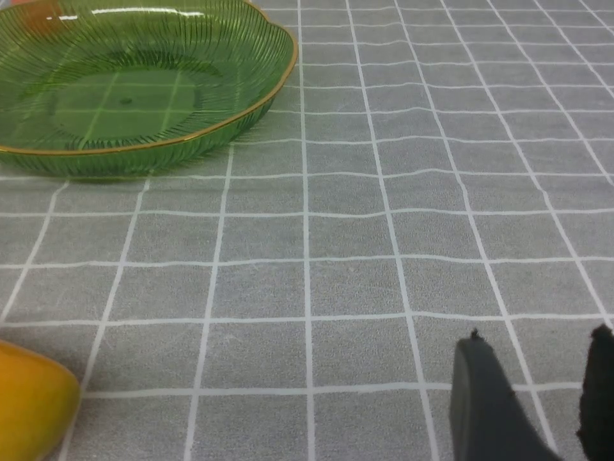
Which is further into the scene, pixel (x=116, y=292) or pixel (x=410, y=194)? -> pixel (x=410, y=194)
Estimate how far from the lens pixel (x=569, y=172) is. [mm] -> 383 mm
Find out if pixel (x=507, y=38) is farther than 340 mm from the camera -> yep
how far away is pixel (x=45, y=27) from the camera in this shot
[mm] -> 484 mm
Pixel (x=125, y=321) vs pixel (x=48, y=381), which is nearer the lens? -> pixel (x=48, y=381)
